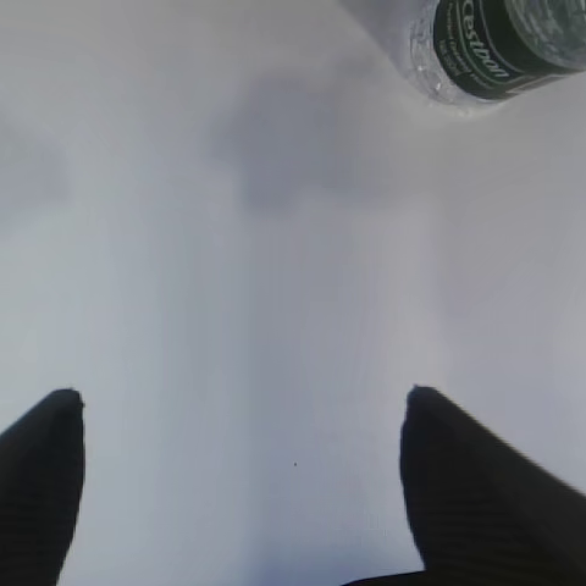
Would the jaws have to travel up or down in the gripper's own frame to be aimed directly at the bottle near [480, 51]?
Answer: Up
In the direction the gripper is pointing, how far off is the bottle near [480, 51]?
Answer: About 146 mm
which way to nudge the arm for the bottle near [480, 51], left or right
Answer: Right
